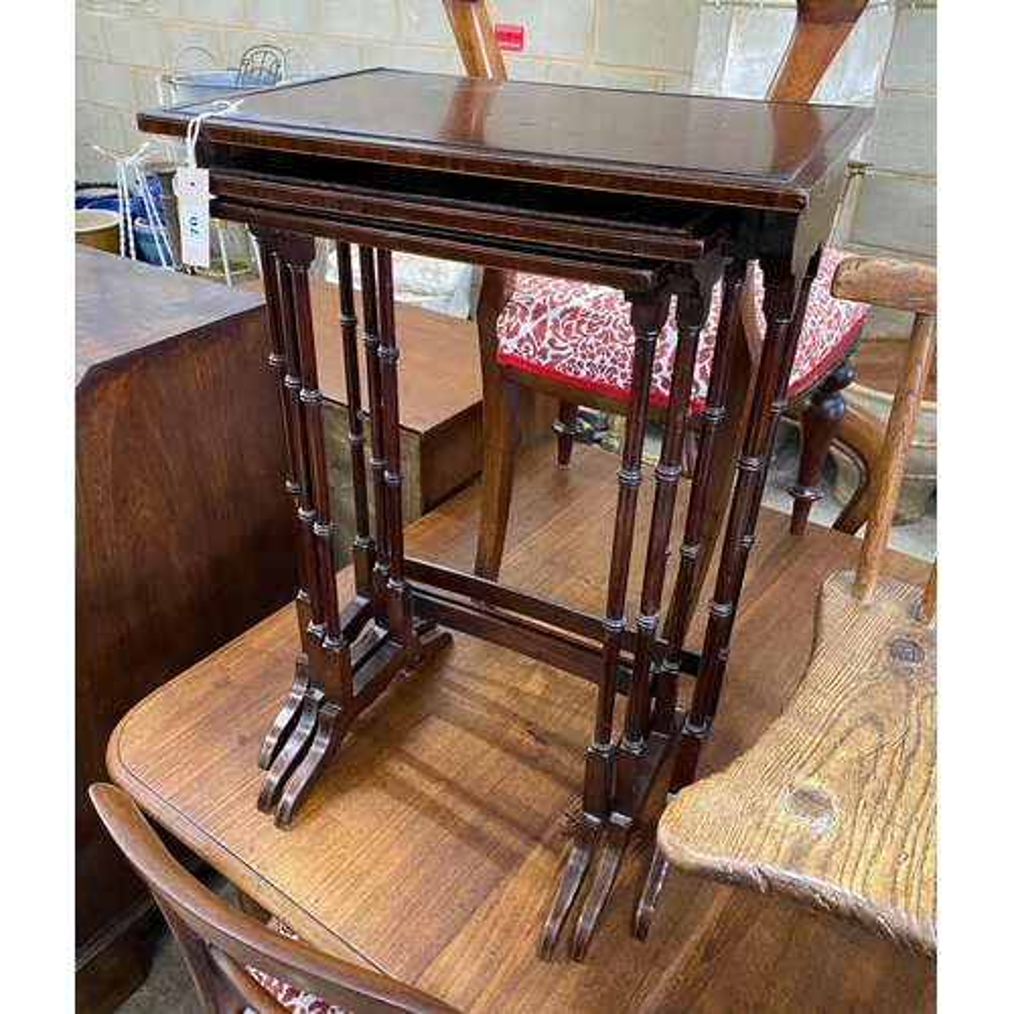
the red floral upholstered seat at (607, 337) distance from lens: 53.9 inches
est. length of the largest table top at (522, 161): 20.3 inches
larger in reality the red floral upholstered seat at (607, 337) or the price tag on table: The red floral upholstered seat
